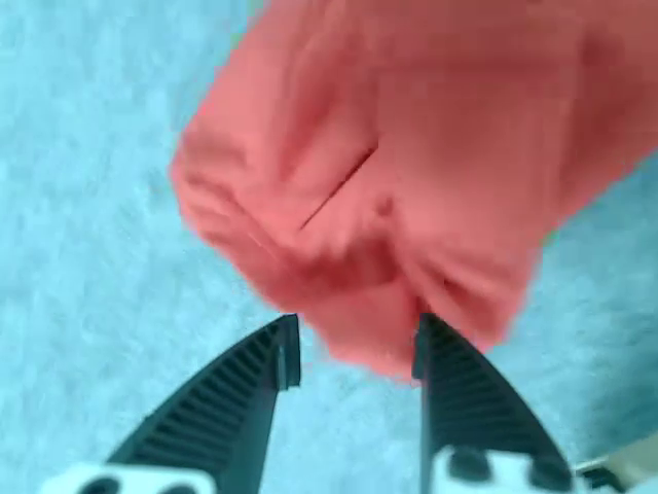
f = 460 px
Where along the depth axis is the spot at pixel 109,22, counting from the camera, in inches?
8.7 inches, roughly.
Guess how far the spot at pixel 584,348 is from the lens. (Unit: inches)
The spot at pixel 584,348 sits about 8.3 inches away.
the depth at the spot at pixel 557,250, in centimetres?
It's 20.4 centimetres away.
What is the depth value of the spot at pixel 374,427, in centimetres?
Approximately 24.2 centimetres.
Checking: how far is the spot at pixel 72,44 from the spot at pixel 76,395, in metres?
0.195 metres or so.
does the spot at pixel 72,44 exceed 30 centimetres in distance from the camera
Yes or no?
no
